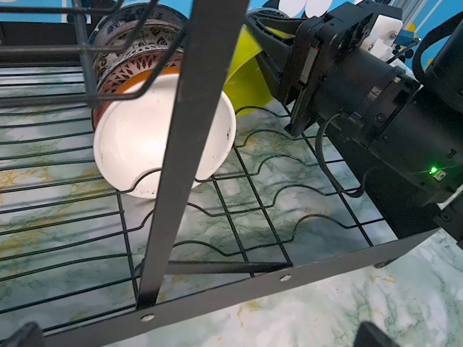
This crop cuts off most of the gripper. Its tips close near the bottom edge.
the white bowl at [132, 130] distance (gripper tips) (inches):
8.4
